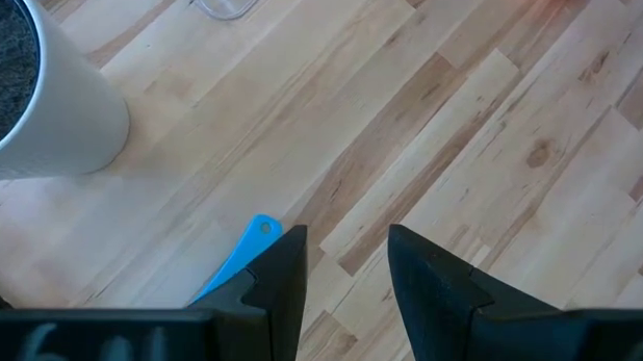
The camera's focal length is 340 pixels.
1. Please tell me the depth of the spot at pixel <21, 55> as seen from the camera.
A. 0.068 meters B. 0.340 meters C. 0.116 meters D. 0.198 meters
D. 0.198 meters
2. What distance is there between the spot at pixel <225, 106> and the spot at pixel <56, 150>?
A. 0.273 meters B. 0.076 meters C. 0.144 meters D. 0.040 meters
C. 0.144 meters
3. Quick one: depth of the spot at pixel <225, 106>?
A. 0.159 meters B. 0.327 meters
B. 0.327 meters
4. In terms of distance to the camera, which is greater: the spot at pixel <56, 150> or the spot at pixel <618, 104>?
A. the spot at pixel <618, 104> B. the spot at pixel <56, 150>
A. the spot at pixel <618, 104>
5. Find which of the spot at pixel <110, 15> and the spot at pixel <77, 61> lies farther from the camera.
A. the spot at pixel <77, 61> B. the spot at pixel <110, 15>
B. the spot at pixel <110, 15>
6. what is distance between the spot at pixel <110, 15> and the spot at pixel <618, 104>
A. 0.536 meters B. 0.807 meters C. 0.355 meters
A. 0.536 meters
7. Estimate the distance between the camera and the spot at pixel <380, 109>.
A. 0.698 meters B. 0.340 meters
B. 0.340 meters
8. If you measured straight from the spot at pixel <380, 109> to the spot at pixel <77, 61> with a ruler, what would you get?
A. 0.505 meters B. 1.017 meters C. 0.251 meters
C. 0.251 meters
